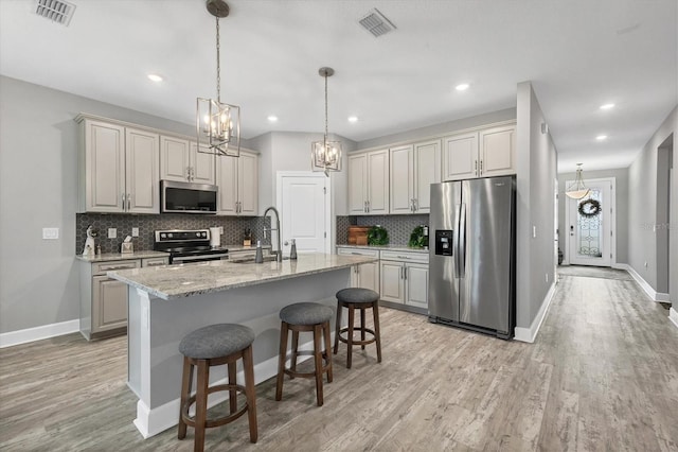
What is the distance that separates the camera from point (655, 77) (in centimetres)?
321

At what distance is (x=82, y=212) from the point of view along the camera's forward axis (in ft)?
11.9

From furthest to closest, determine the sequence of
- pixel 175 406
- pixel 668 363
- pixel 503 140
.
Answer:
1. pixel 503 140
2. pixel 668 363
3. pixel 175 406

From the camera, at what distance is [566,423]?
6.61ft

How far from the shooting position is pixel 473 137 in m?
4.09

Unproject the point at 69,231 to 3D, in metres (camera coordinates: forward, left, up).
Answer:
(3.64, 3.11, -0.07)

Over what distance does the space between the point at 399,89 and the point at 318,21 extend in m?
1.46

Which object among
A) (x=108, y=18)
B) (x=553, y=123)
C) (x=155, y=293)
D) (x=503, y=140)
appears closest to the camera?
(x=155, y=293)

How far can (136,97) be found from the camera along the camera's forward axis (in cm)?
373

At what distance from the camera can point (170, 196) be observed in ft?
13.7

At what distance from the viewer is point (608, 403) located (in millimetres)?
2236

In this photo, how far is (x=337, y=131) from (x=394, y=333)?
10.5 ft

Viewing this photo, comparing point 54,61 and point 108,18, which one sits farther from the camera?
point 54,61

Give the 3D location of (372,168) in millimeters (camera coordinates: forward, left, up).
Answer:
(5188, -550, 951)

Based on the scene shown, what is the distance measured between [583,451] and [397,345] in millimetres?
1712

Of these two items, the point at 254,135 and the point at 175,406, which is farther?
the point at 254,135

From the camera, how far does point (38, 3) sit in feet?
7.19

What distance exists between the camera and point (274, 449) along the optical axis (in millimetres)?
1771

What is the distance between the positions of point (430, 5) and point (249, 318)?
2.62m

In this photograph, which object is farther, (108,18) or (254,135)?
(254,135)

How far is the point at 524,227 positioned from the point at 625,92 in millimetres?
1945

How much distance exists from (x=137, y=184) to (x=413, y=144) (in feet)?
12.4

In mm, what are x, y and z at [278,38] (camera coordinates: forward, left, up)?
(2582, 499, 1533)
